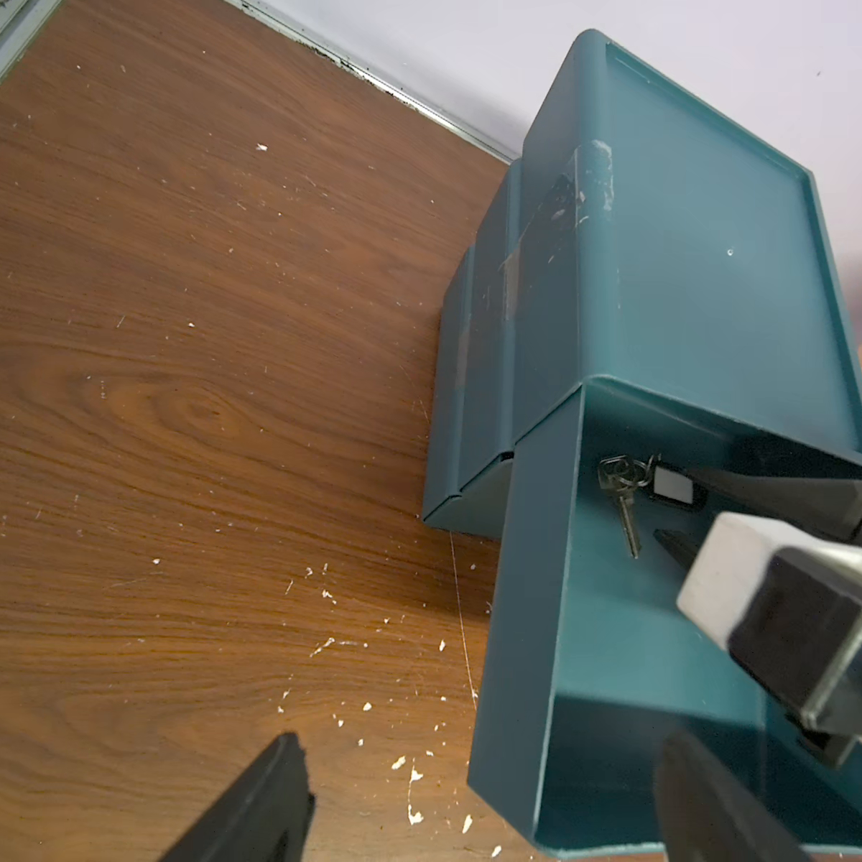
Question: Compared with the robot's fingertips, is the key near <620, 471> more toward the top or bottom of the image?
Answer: top

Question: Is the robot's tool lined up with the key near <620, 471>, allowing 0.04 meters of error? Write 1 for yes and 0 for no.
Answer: 0

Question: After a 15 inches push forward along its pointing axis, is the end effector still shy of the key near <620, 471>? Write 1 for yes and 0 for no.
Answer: 0

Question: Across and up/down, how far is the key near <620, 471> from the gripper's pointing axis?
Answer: right 0.076 meters, down 0.032 meters

